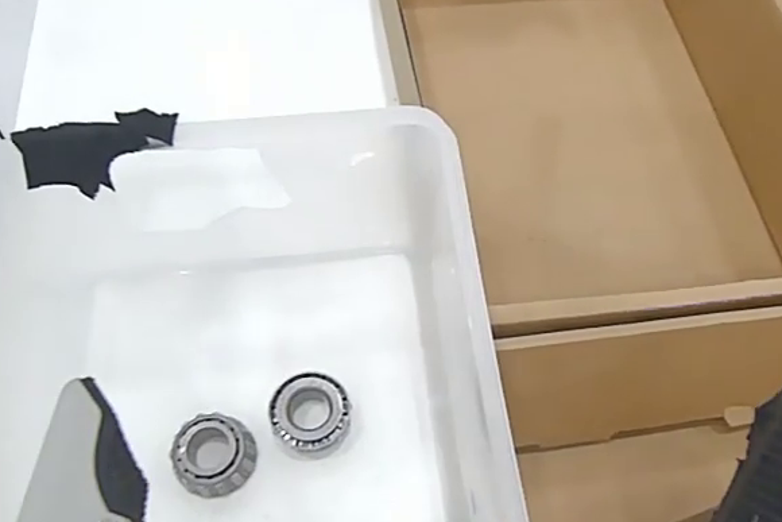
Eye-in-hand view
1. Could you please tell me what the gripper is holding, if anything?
Nothing
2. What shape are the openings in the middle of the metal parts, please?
Round
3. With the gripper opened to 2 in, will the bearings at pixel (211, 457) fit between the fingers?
yes
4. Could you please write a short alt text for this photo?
Two metal roller bearings sit in a translucent white plastic bin beside an open cardboard box.
